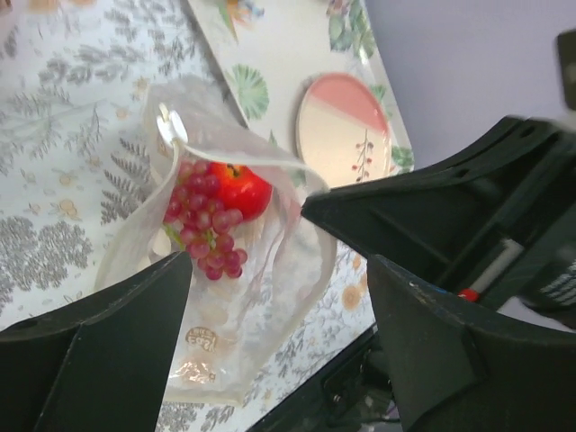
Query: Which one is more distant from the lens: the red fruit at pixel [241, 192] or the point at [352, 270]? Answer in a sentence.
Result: Between the red fruit at pixel [241, 192] and the point at [352, 270], the object deeper in the scene is the point at [352, 270].
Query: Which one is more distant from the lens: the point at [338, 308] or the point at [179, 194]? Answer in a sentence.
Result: Between the point at [338, 308] and the point at [179, 194], the object deeper in the scene is the point at [338, 308].
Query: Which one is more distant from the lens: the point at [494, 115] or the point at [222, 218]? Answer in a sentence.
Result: Between the point at [494, 115] and the point at [222, 218], the object deeper in the scene is the point at [494, 115].
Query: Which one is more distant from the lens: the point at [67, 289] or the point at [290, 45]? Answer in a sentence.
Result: Between the point at [67, 289] and the point at [290, 45], the object deeper in the scene is the point at [290, 45].
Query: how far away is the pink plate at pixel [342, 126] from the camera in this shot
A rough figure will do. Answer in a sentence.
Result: Looking through the camera, the pink plate at pixel [342, 126] is about 540 mm away.
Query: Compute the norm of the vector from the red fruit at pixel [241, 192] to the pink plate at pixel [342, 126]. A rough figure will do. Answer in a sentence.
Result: The distance of the red fruit at pixel [241, 192] from the pink plate at pixel [342, 126] is about 263 mm.
